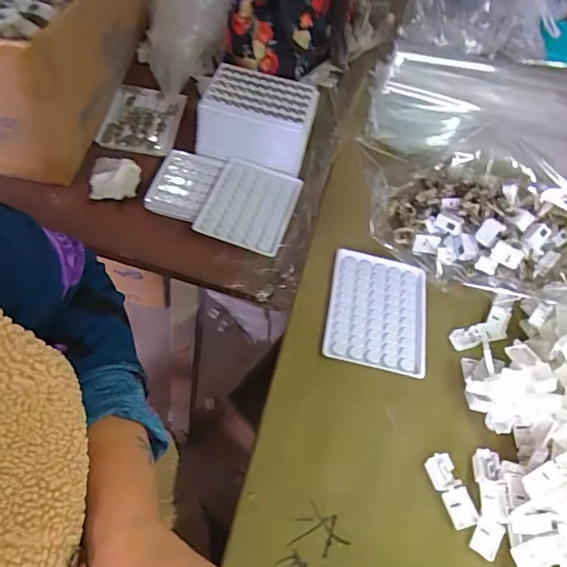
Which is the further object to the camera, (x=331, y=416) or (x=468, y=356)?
(x=468, y=356)

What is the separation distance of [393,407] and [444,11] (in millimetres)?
685

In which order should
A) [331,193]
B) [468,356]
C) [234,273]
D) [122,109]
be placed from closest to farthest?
[468,356] → [234,273] → [331,193] → [122,109]

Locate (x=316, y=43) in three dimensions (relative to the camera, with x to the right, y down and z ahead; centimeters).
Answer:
(4.7, -34.2, 73.9)

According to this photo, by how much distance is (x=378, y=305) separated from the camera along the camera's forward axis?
0.504 m

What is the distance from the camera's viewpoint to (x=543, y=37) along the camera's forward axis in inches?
31.62

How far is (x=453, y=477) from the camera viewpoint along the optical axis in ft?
1.358

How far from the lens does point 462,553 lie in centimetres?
38.7

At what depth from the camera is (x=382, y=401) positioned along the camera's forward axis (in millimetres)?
447

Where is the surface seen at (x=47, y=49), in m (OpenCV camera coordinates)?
(-0.229, -0.227, 0.500)

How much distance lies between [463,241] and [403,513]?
11.06 inches

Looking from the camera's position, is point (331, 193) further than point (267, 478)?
Yes

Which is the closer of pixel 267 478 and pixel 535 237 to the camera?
pixel 267 478

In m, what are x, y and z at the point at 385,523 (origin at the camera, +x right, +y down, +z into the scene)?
(0.077, 0.182, 0.394)

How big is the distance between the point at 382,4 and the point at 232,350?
2.778 ft

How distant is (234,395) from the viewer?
109.0 cm

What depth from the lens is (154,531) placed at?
263 millimetres

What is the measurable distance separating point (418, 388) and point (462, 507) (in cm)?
10.3

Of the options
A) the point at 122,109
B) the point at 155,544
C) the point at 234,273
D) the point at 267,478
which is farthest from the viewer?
the point at 122,109

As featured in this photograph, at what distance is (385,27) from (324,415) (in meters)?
0.604

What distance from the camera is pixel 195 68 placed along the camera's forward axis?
28.95 inches

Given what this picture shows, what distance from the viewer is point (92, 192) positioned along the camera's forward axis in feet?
1.937

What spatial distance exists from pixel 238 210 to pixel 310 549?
1.147ft
